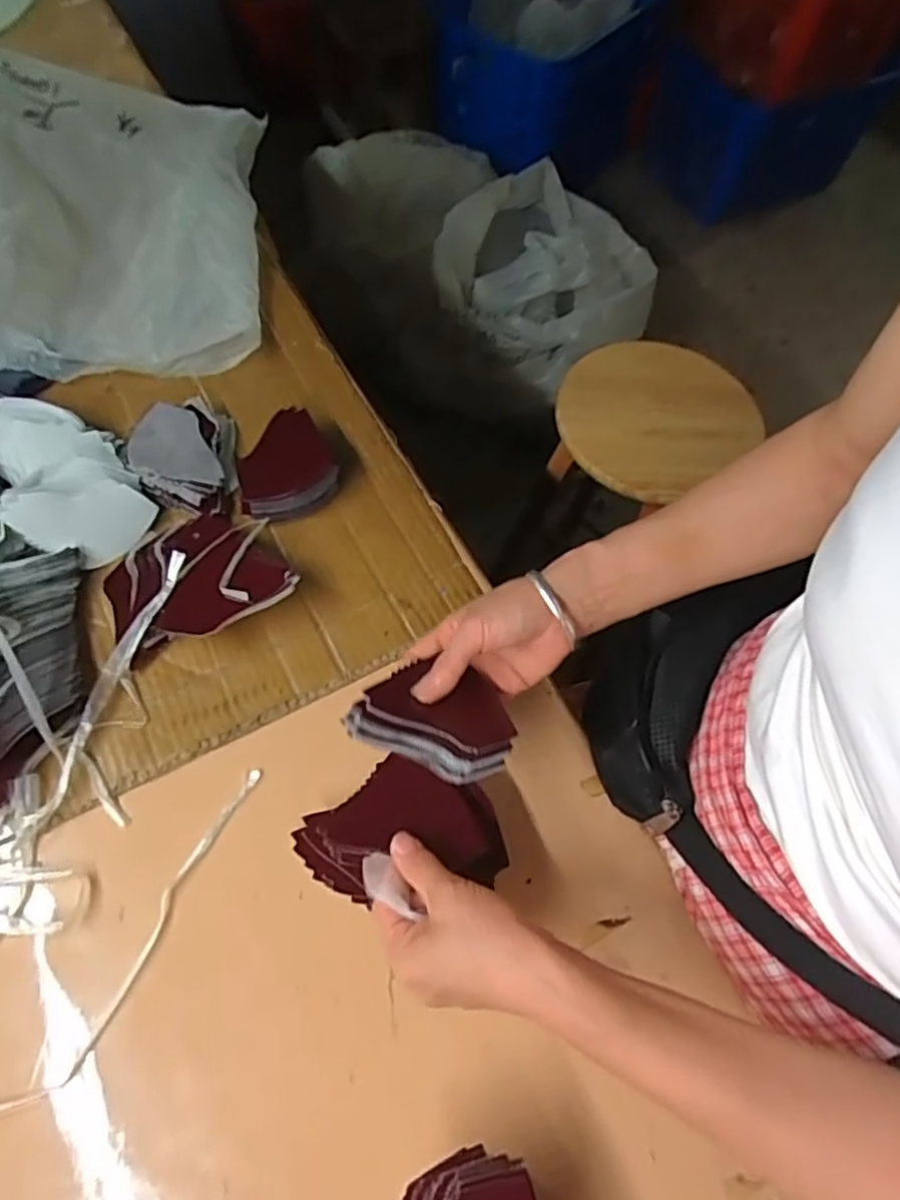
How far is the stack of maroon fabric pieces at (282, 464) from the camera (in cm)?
60.6
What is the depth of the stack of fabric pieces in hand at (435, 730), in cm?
44.8
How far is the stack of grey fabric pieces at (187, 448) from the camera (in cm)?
60.7
